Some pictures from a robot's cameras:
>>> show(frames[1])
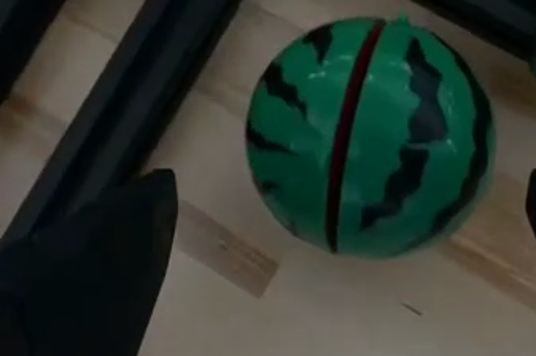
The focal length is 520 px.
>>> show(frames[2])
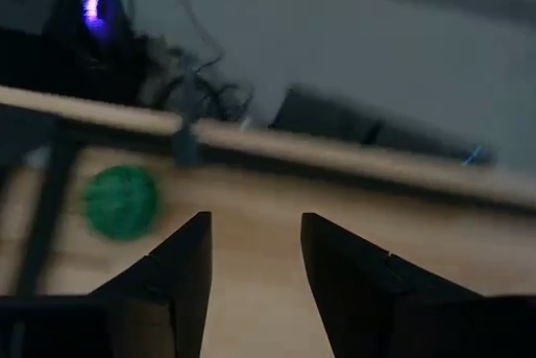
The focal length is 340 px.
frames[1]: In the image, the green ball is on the right.
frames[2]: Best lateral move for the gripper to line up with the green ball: left.
